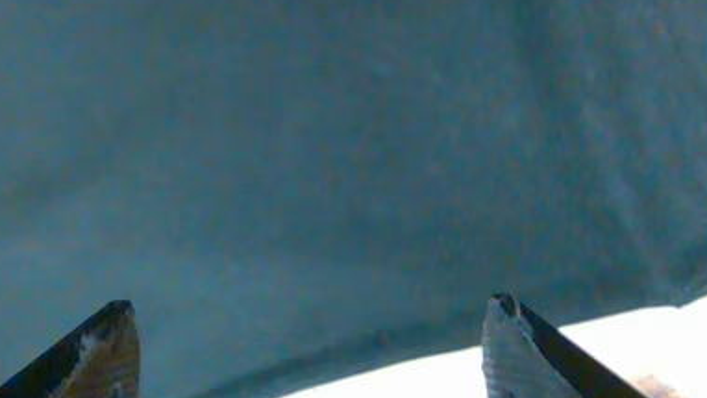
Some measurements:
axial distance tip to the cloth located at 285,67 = 129mm
